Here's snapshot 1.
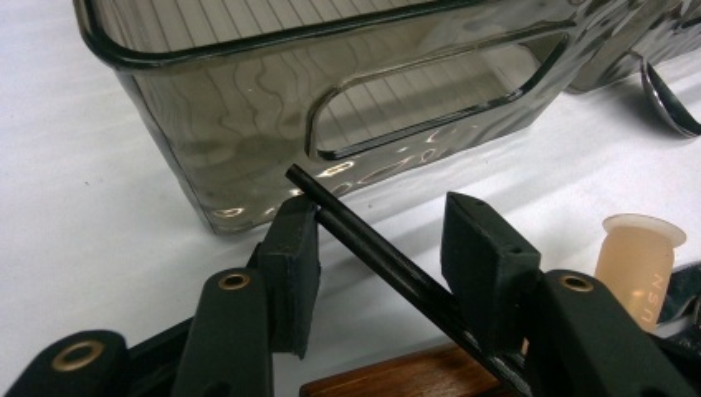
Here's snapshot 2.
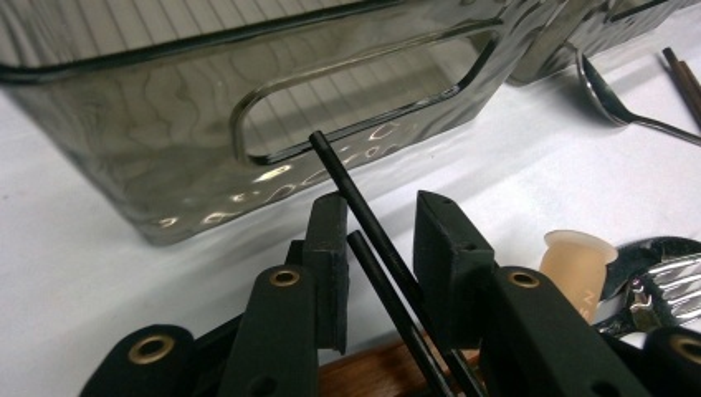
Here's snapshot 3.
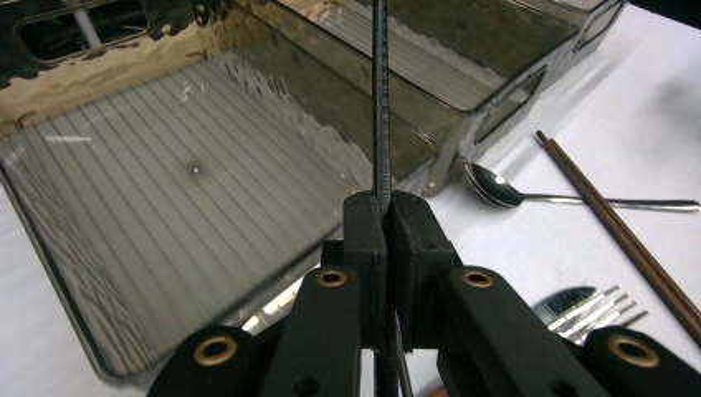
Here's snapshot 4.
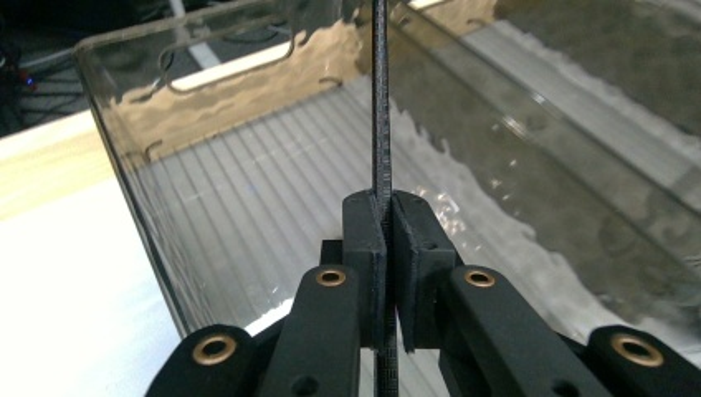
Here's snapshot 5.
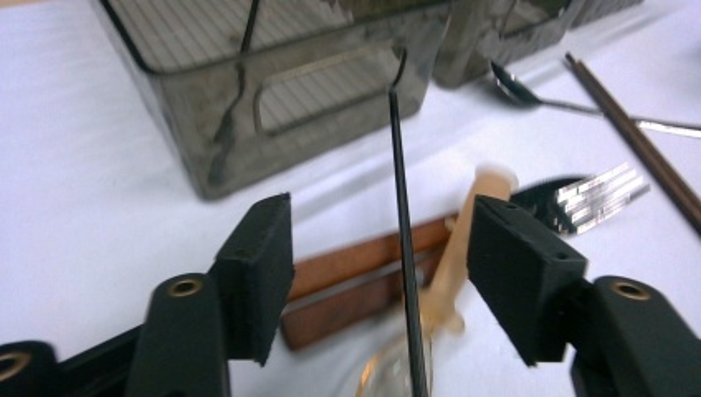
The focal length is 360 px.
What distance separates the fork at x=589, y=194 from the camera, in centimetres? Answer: ~21.1 cm
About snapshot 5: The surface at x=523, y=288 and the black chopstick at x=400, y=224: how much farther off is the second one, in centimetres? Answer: ~8.4 cm
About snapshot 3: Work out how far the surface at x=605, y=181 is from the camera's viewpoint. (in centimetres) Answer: ~27.4 cm
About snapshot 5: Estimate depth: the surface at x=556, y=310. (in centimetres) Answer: ~7.2 cm
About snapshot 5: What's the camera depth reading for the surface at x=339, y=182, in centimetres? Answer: ~19.9 cm
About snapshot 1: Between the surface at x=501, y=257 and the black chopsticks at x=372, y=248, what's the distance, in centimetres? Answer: ~3.0 cm
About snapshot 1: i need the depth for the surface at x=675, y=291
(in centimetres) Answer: ~13.4 cm
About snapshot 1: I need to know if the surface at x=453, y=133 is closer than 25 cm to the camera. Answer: yes
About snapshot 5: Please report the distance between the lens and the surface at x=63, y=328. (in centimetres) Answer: ~14.1 cm
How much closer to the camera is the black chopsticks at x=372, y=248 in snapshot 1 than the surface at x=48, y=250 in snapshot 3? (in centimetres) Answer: 3.8 cm
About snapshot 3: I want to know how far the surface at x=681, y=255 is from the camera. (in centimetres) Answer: ~23.9 cm
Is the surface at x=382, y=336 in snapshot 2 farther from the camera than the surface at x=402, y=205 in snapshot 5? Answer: no
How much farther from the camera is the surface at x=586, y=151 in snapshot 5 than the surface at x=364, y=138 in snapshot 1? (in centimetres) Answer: 8.7 cm
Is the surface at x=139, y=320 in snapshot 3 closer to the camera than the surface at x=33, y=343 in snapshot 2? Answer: no
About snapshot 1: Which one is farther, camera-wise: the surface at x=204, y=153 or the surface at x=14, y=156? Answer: the surface at x=14, y=156
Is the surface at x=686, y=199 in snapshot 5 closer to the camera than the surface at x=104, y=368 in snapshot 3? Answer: no
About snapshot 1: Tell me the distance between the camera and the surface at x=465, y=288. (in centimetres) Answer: ~8.3 cm
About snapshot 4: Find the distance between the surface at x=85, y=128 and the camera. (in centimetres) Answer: ~26.3 cm
